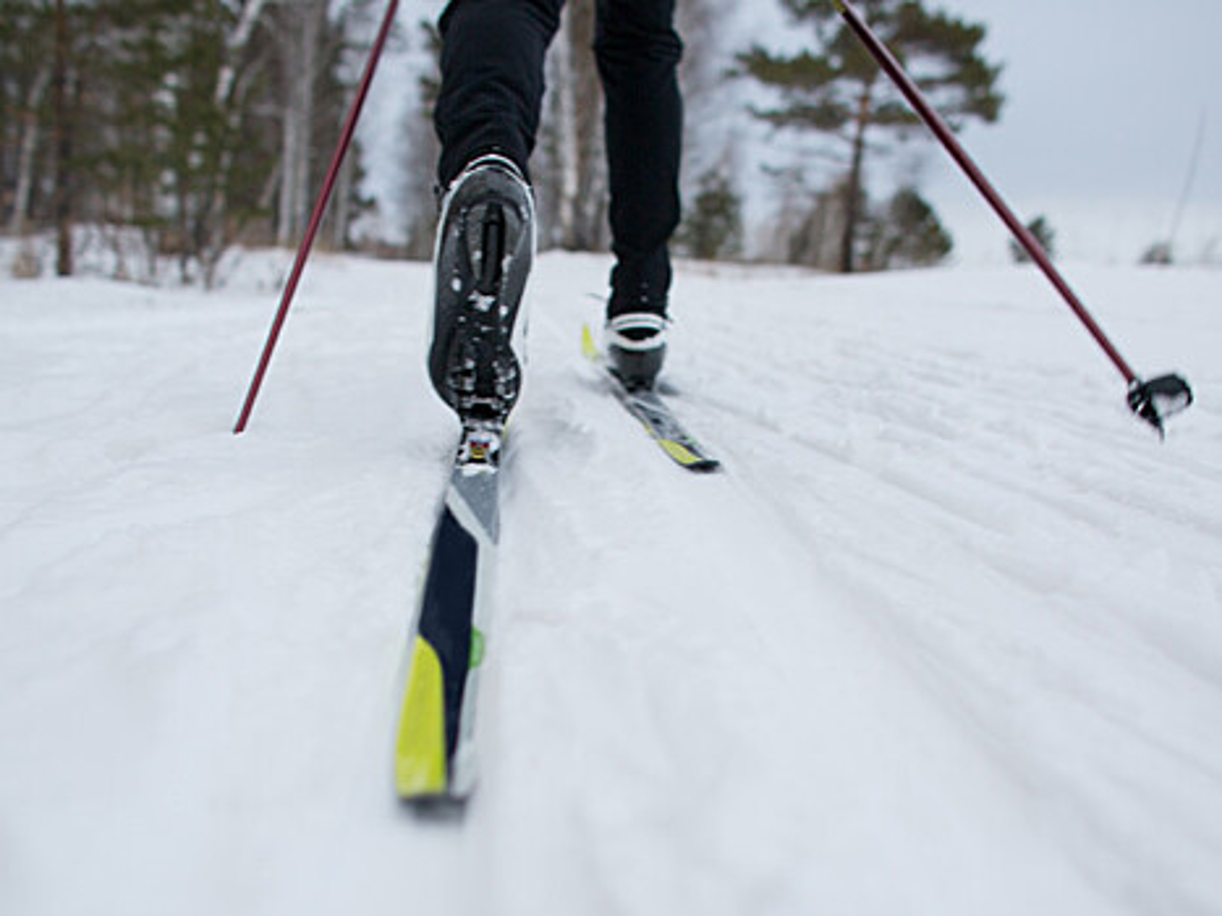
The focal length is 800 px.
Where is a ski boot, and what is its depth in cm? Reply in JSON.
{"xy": [482, 294], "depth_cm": 91.3}
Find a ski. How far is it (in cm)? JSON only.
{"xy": [451, 629], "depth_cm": 62.8}
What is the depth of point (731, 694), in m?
0.564
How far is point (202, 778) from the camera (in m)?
0.505
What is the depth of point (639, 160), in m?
1.328
